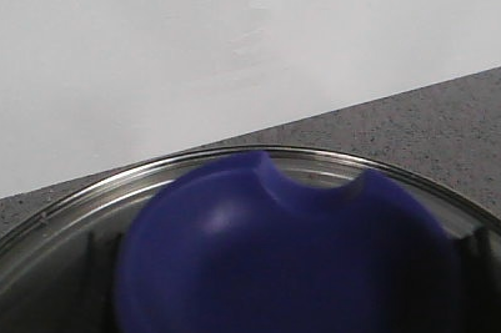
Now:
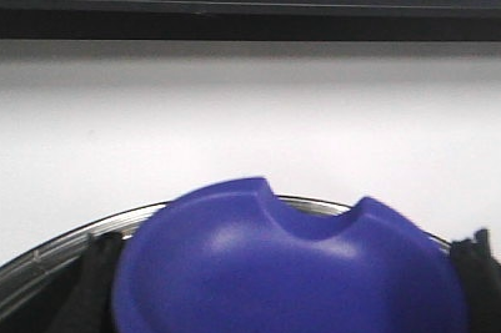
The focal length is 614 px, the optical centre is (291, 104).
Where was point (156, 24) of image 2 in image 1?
out of view
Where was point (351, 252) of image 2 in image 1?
moved
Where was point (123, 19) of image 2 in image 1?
out of view
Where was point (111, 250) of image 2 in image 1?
on the gripper
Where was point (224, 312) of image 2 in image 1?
moved
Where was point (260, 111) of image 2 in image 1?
out of view
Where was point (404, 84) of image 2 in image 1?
out of view
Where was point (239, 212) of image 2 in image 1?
moved
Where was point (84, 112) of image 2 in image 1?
out of view
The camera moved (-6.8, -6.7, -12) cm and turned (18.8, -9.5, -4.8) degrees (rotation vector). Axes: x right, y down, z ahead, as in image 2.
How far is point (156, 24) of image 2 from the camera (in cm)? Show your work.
Same point in image 1: out of view, so can't triangulate
Estimated depth ≈ 32.4 cm
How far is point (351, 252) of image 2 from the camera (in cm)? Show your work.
Same point in image 1: it moved, so can't triangulate
Estimated depth ≈ 11.1 cm
